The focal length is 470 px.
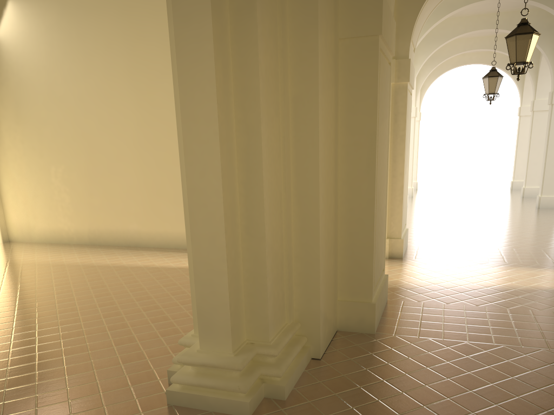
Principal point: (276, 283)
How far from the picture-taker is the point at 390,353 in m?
5.63

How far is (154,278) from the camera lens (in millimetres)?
9310

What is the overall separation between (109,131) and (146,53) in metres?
2.10

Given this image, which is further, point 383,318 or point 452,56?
point 452,56

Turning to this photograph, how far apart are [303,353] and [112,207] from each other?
8.93 m

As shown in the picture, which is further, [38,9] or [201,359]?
[38,9]

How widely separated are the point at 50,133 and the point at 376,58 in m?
10.1

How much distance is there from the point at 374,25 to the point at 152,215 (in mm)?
8151

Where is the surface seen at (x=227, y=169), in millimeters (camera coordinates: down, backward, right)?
(-1011, -4213, -440)

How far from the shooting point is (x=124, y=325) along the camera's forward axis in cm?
682

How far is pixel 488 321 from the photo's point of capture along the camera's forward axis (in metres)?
6.52

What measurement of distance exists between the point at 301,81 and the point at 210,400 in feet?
10.7

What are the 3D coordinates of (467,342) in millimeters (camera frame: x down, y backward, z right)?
(736, -5871, 2363)

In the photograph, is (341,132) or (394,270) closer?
(341,132)

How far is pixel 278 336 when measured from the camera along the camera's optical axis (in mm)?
4988

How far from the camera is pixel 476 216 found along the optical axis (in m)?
15.8

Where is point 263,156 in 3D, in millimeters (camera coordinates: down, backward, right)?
(-1151, -4321, -126)

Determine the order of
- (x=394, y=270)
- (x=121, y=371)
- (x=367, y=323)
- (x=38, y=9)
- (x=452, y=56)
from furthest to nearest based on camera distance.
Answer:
(x=452, y=56) > (x=38, y=9) > (x=394, y=270) > (x=367, y=323) > (x=121, y=371)

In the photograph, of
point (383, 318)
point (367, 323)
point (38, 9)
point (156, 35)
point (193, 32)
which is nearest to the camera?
point (193, 32)

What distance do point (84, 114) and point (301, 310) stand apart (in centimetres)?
949

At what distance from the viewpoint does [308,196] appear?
504cm

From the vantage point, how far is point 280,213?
4.88 meters

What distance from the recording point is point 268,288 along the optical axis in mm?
4675
